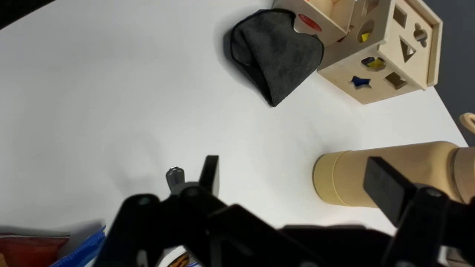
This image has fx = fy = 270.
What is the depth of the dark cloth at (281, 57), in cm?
43.4
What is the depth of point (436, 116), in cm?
69.6
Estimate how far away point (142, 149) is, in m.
0.348
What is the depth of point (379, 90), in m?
0.509
